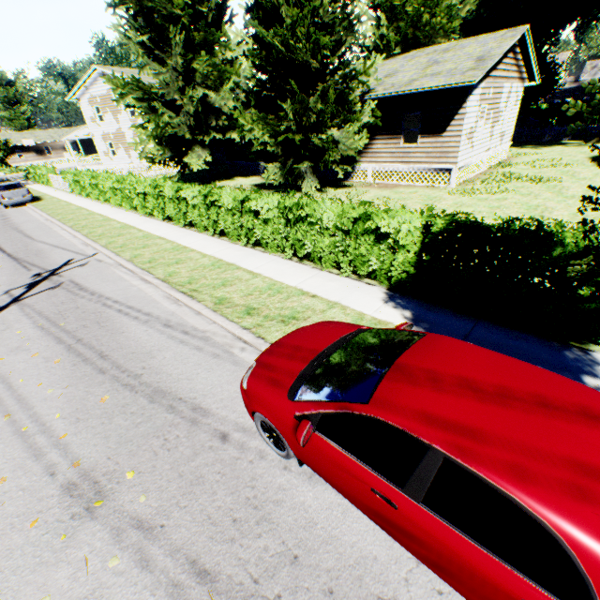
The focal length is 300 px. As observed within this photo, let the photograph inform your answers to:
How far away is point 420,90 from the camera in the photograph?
13.8 metres

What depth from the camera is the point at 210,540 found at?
319 cm

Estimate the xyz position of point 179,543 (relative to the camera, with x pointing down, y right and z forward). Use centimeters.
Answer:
(258, -128, 319)

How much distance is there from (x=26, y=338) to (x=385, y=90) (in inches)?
692

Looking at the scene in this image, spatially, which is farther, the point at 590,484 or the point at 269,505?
the point at 269,505

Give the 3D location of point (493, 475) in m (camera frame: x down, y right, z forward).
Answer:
(1.18, 1.30, 2.02)

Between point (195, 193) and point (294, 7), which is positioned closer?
point (195, 193)

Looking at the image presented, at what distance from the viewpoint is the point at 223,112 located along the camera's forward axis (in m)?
21.3

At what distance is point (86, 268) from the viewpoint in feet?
34.1

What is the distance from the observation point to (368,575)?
284cm

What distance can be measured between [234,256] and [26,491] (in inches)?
287

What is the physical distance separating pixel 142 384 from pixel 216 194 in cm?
773

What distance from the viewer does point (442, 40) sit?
18.1m

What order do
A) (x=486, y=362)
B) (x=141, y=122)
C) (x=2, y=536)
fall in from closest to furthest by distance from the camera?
(x=486, y=362)
(x=2, y=536)
(x=141, y=122)

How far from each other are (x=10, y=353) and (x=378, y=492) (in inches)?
310

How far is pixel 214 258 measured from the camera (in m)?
9.84

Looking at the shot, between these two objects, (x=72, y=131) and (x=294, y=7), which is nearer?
(x=294, y=7)

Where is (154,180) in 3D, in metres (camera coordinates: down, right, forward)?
(-5.58, -6.81, 14.01)

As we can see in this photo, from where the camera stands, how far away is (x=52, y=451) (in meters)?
4.28

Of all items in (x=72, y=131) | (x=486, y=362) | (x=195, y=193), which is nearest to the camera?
(x=486, y=362)

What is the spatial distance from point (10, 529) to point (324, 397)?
13.0 ft

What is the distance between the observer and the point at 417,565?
9.41 feet

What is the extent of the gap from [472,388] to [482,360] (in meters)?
0.43
